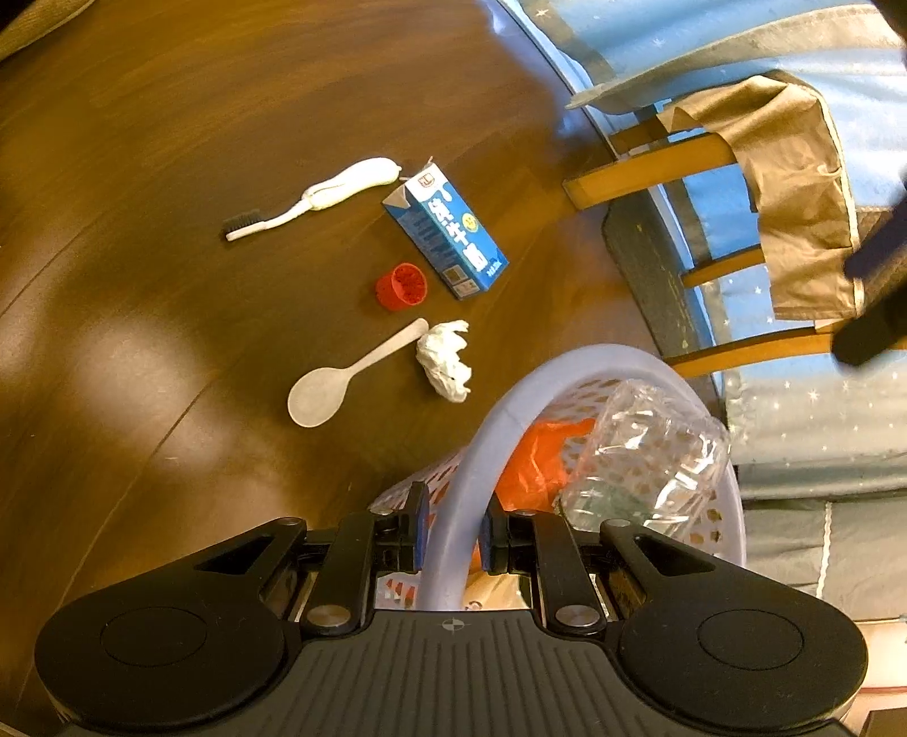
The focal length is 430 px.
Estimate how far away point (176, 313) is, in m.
0.227
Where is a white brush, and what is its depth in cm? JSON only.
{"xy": [318, 196], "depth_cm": 29.2}
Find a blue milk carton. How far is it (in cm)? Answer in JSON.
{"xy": [448, 236], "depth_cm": 34.3}
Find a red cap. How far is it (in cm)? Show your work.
Position in the image: (401, 287)
Endpoints: (379, 303), (423, 274)
Apparent size = √((423 - 379)² + (303 - 274)²) = 53 px
Real size ≈ 4.3 cm
Distance = focal length · real size / apparent size = 430 · 4.3 / 53 = 34.9 cm
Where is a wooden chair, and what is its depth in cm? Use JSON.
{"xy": [681, 165], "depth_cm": 45.0}
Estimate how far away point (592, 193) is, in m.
0.558
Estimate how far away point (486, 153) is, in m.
0.462
